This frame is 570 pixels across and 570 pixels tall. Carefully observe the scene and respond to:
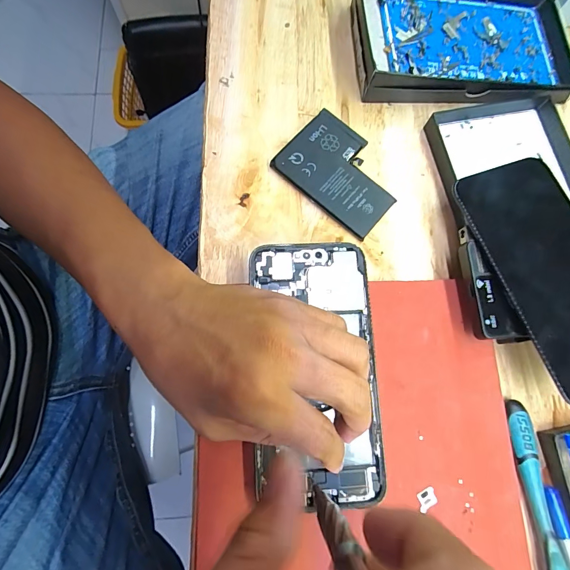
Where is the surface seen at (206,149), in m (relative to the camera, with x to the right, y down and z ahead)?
(-0.059, -0.103, 0.260)

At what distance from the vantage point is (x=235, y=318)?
0.564ft

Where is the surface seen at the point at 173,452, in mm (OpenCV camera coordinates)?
(-163, 245, 505)

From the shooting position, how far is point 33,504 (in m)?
0.333

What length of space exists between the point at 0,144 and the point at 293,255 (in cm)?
20.5

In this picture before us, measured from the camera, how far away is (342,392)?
0.164 metres

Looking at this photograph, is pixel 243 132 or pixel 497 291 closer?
pixel 497 291

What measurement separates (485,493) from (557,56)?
343mm

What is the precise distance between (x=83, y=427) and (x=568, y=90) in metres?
0.542

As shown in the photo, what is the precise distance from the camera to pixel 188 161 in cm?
39.7

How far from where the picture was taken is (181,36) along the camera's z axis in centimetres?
77.0

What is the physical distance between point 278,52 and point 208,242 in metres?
0.172

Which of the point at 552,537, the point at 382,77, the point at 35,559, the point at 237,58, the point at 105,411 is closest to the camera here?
the point at 552,537

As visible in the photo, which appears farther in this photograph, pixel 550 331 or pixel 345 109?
pixel 345 109

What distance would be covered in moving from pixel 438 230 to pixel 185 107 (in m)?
0.322

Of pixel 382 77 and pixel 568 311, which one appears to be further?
pixel 382 77

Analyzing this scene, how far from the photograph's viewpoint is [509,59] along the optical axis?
273mm

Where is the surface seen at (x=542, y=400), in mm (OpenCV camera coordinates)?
(174, 78, 230)

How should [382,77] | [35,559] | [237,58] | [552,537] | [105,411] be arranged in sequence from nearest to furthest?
[552,537]
[382,77]
[237,58]
[35,559]
[105,411]

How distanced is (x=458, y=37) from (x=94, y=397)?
1.598 ft

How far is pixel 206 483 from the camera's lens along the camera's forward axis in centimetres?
20.6

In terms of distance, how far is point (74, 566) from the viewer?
32.3 centimetres

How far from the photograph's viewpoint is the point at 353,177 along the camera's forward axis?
256 mm
